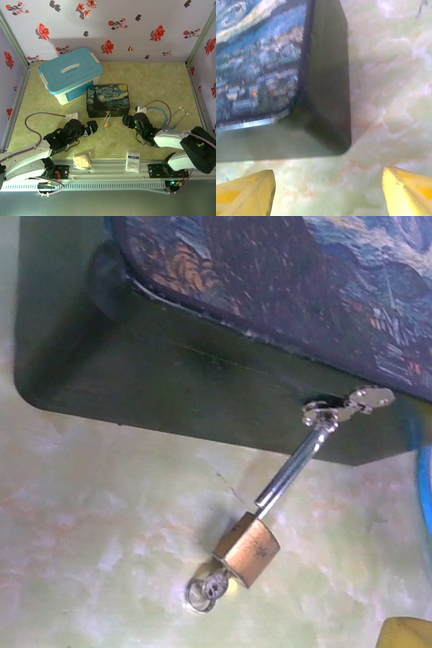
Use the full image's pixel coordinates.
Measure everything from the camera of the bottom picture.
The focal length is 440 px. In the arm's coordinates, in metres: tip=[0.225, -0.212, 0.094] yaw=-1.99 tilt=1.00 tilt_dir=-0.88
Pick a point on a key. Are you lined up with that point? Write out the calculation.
Key: pixel (207, 592)
Where the gripper would land if lowered straight down: (29, 616)
Error right in the picture ≈ 0.083 m
Error up in the picture ≈ 0.014 m
Picture right, in the arm's axes = (cos(yaw), sin(yaw)) = (cos(-1.99), sin(-1.99)) = (-0.407, -0.913)
Picture up, in the arm's axes = (-sin(yaw), cos(yaw)) = (0.913, -0.407)
Move = error right · picture right + error up · picture up = 0.083 · (-0.407, -0.913) + 0.014 · (0.913, -0.407) = (-0.021, -0.081) m
Target = tip + move = (0.225, -0.212) + (-0.021, -0.081) = (0.204, -0.293) m
Distance to move = √((-0.021)² + (-0.081)²) = 0.084 m
Lined up (within 0.02 m)? 0.084 ≥ 0.02, so no
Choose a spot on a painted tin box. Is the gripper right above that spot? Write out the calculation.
Painted tin box: pixel (263, 273)
Where the gripper would land if lowered straight down: (29, 616)
Error right in the picture ≈ 0.033 m
Error up in the picture ≈ 0.105 m
Picture right, in the arm's axes = (cos(yaw), sin(yaw)) = (cos(-1.99), sin(-1.99)) = (-0.407, -0.913)
Picture up, in the arm's axes = (-sin(yaw), cos(yaw)) = (0.913, -0.407)
Move = error right · picture right + error up · picture up = 0.033 · (-0.407, -0.913) + 0.105 · (0.913, -0.407) = (0.082, -0.073) m
Target = tip + move = (0.225, -0.212) + (0.082, -0.073) = (0.307, -0.285) m
Distance to move = √(0.082² + (-0.073)²) = 0.110 m
Lined up (within 0.02 m)? 0.110 ≥ 0.02, so no
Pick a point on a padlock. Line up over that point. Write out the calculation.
Padlock: pixel (252, 547)
Where the gripper would land if lowered straight down: (29, 616)
Error right in the picture ≈ 0.093 m
Error up in the picture ≈ 0.033 m
Picture right, in the arm's axes = (cos(yaw), sin(yaw)) = (cos(-1.99), sin(-1.99)) = (-0.407, -0.913)
Picture up, in the arm's axes = (-sin(yaw), cos(yaw)) = (0.913, -0.407)
Move = error right · picture right + error up · picture up = 0.093 · (-0.407, -0.913) + 0.033 · (0.913, -0.407) = (-0.008, -0.098) m
Target = tip + move = (0.225, -0.212) + (-0.008, -0.098) = (0.217, -0.310) m
Distance to move = √((-0.008)² + (-0.098)²) = 0.098 m
Already lined up (within 0.02 m)? 0.098 ≥ 0.02, so no
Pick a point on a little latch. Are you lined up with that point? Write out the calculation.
Little latch: pixel (347, 408)
Where the gripper would land if lowered straight down: (29, 616)
Error right in the picture ≈ 0.097 m
Error up in the picture ≈ 0.083 m
Picture right, in the arm's axes = (cos(yaw), sin(yaw)) = (cos(-1.99), sin(-1.99)) = (-0.407, -0.913)
Picture up, in the arm's axes = (-sin(yaw), cos(yaw)) = (0.913, -0.407)
Move = error right · picture right + error up · picture up = 0.097 · (-0.407, -0.913) + 0.083 · (0.913, -0.407) = (0.036, -0.122) m
Target = tip + move = (0.225, -0.212) + (0.036, -0.122) = (0.261, -0.334) m
Distance to move = √(0.036² + (-0.122)²) = 0.127 m
Lined up (within 0.02 m)? 0.127 ≥ 0.02, so no
